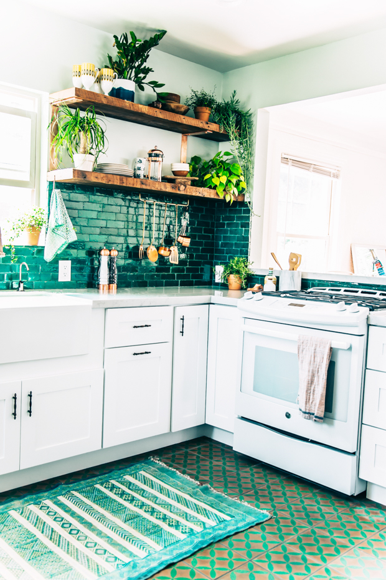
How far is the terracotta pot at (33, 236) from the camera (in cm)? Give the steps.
Edges: (32, 226), (32, 245)
Actual size ≈ 11.3 cm
Apparent size = 245 − 226 = 19 px
Focal length ≈ 500 px
Depth = focal length × actual size / apparent size = 500 × 11.3 / 19 = 297.4 cm
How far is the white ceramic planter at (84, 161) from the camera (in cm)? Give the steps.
Edges: (73, 158), (95, 158)
Actual size ≈ 13.0 cm
Apparent size = 95 − 73 = 22 px
Depth = focal length × actual size / apparent size = 500 × 13.0 / 22 = 295.5 cm
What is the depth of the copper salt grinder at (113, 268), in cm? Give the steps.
Edges: (113, 248), (112, 293)
Actual size ≈ 29.4 cm
Apparent size = √((113 − 112)² + (293 − 248)²) = 45 px
Depth = focal length × actual size / apparent size = 500 × 29.4 / 45 = 326.7 cm
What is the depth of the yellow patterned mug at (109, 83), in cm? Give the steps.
Edges: (106, 68), (107, 95)
Actual size ≈ 16.1 cm
Apparent size = √((107 − 106)² + (95 − 68)²) = 27 px
Depth = focal length × actual size / apparent size = 500 × 16.1 / 27 = 298.1 cm
